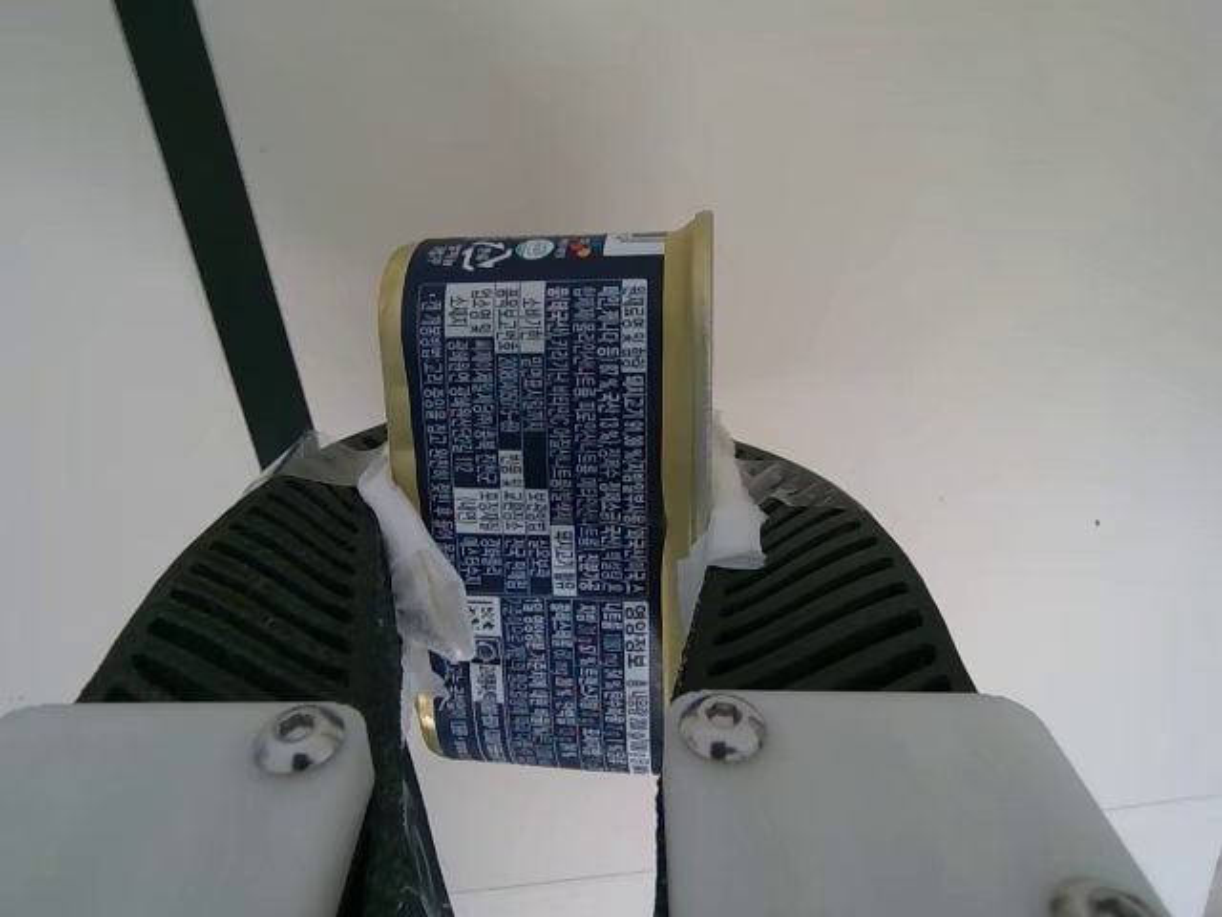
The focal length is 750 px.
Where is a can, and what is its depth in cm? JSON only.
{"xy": [548, 358], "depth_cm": 9.8}
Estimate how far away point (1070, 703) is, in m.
0.257
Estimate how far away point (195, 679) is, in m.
0.073
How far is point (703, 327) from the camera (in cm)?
9.6
